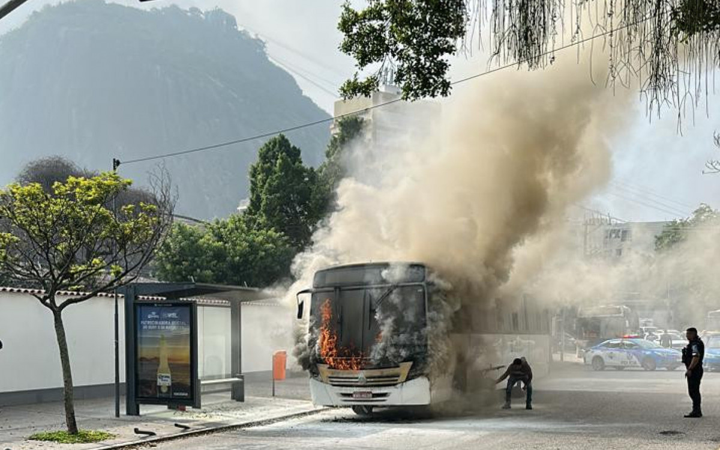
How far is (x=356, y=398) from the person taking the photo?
51.6 ft

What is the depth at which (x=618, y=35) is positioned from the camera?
538 cm

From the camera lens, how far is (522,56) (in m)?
5.55

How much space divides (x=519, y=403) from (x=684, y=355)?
4.97m

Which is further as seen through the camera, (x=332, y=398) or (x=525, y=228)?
(x=525, y=228)

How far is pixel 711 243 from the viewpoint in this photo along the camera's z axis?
67.2 m

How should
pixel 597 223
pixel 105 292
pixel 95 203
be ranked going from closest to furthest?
1. pixel 95 203
2. pixel 105 292
3. pixel 597 223

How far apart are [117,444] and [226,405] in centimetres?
601

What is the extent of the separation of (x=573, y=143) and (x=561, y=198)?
1.62 meters

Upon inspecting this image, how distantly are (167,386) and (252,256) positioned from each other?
21.4 meters

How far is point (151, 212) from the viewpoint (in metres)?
15.5

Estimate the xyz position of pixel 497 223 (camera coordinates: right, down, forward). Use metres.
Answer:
(3.17, -0.03, 19.45)

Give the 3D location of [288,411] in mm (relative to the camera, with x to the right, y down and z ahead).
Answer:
(-1564, 4092, 18500)

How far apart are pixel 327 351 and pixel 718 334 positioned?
24.8 metres

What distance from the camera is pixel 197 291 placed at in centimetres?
1808

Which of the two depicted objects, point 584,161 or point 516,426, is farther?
point 584,161

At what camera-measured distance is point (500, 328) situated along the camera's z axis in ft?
64.6

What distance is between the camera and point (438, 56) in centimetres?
845

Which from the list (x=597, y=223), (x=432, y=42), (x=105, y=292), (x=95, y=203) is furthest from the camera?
(x=597, y=223)

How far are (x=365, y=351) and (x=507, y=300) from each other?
5777 mm

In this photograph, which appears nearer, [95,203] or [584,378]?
[95,203]

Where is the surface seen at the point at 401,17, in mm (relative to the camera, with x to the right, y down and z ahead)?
(404, -2006, 8148)

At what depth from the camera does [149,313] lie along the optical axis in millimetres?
17047
